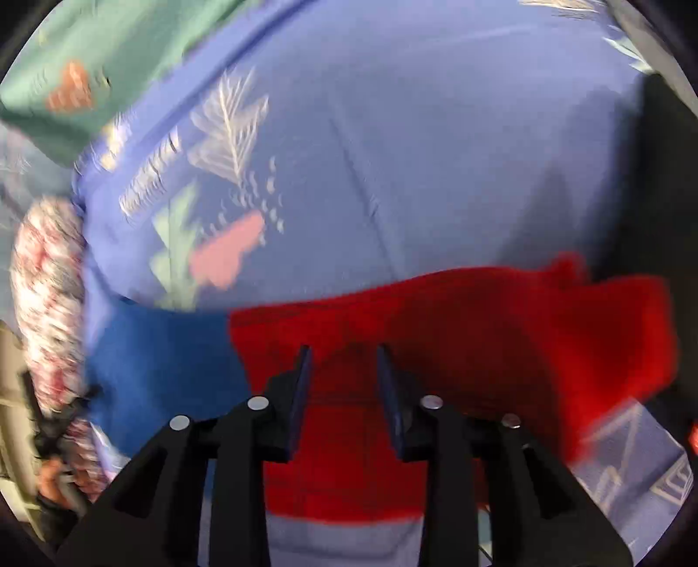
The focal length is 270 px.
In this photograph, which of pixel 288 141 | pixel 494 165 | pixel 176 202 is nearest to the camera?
pixel 494 165

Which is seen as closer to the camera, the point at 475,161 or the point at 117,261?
the point at 475,161

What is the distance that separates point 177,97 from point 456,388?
482 mm

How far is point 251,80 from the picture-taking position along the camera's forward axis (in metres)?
0.22

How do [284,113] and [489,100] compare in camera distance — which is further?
[284,113]

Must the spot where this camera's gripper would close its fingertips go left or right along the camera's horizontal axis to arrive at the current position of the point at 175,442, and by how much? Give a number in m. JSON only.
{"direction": "left", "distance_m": 0.052}

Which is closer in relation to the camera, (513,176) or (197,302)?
(513,176)

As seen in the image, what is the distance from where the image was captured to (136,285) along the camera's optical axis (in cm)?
27.2

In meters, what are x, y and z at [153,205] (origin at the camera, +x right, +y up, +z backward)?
(-0.248, 0.104, -0.271)

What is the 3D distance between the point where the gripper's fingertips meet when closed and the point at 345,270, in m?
0.06

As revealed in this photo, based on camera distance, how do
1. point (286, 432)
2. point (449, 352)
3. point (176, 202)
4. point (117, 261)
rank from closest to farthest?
point (286, 432)
point (449, 352)
point (176, 202)
point (117, 261)

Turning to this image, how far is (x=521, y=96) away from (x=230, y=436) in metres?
0.26

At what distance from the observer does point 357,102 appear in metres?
0.18

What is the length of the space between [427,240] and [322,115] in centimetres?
14.0

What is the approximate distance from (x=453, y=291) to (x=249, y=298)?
0.14 metres

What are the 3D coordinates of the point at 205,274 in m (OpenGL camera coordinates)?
(-0.126, 0.009, -0.218)

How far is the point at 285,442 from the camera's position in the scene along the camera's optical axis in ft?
0.22

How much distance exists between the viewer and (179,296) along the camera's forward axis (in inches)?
9.06

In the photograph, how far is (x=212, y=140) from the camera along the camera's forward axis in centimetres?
23.6

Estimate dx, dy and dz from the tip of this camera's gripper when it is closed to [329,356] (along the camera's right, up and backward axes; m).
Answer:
(-0.010, -0.003, -0.015)

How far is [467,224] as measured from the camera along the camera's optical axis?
0.470 feet

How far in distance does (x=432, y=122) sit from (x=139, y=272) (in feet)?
1.18

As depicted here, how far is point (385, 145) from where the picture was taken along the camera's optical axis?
0.555 feet

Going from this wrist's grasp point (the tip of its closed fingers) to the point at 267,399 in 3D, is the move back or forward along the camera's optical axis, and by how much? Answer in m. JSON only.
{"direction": "back", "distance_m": 0.047}

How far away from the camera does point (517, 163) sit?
133mm

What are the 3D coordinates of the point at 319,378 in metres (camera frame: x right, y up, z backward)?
(-0.015, -0.052, -0.145)

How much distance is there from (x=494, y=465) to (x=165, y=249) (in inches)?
12.94
